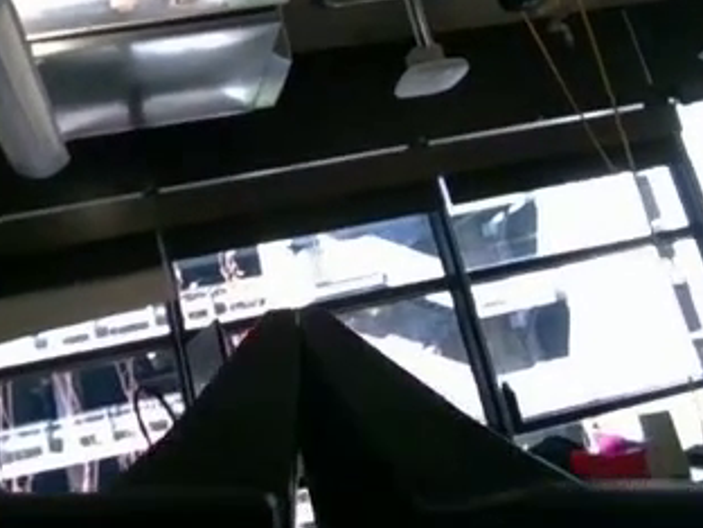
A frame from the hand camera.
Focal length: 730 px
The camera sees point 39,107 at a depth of 2226 millimetres.
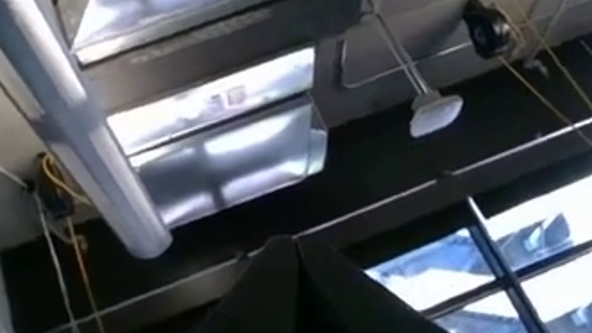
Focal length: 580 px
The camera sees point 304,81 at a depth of 2839 millimetres.
